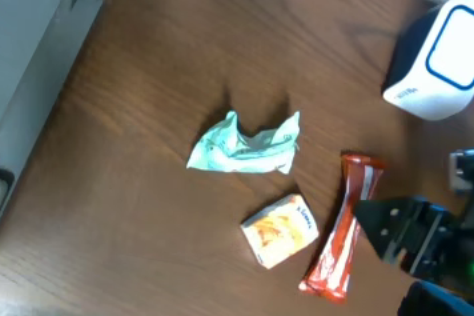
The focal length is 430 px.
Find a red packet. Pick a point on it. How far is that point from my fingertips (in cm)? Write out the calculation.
Where the fingertips would meet: pixel (185, 305), depth ≈ 9.5 cm
Red packet: pixel (325, 280), depth ≈ 48.8 cm
Ahead = object depth - fingertip depth = 48.8 - 9.5 = 39.3 cm
Right of the fingertips ≈ 15.4 cm
Down from the fingertips ≈ 11.1 cm
Total distance = √(ahead² + right² + down²) = √(39.3² + 15.4² + 11.1²) = 43.6 cm
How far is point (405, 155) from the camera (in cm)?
55.2
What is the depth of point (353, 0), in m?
0.562
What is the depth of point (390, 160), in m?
0.546
